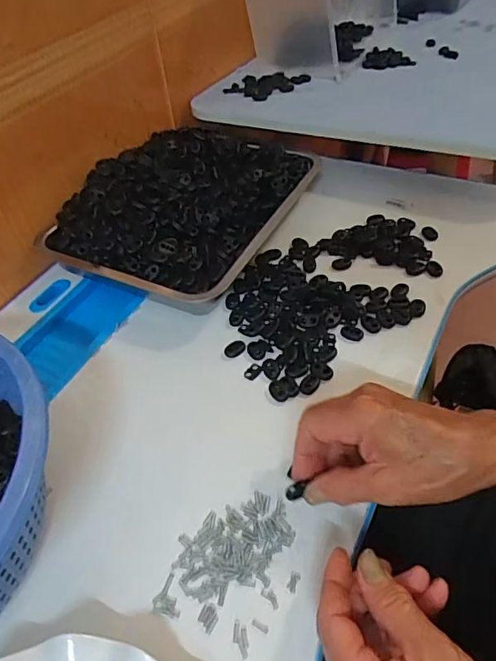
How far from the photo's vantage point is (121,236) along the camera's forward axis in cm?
50.9

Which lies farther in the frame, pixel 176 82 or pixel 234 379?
pixel 176 82

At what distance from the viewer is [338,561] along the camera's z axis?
0.303m

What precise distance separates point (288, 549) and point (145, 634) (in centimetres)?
10.8

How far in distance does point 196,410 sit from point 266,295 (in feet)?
0.485

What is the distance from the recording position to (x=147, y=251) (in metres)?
0.506

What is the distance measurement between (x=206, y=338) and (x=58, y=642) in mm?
272

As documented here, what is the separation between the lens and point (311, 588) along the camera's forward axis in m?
0.322

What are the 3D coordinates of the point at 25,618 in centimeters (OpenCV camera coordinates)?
(-15.0, 19.4, 32.1)

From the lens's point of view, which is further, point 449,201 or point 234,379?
point 449,201

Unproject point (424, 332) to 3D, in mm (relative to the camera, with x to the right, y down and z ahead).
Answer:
(167, 2, 466)

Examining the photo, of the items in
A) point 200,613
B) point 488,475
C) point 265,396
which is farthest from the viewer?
point 265,396

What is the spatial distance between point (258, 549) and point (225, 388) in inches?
5.83

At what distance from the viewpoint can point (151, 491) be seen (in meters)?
0.400

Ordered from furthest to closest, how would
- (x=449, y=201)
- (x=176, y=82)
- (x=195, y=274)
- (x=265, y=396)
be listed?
(x=176, y=82), (x=449, y=201), (x=195, y=274), (x=265, y=396)

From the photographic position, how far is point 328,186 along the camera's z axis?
664 mm

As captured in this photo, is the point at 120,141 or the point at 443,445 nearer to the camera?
the point at 443,445

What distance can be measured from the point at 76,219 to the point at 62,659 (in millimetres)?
414

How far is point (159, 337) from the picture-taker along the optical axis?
489 mm

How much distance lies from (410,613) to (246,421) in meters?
0.194

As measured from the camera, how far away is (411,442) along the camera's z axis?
0.286 meters

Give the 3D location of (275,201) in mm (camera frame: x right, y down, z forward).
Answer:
(32, -147, 558)

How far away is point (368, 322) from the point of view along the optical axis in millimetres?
480
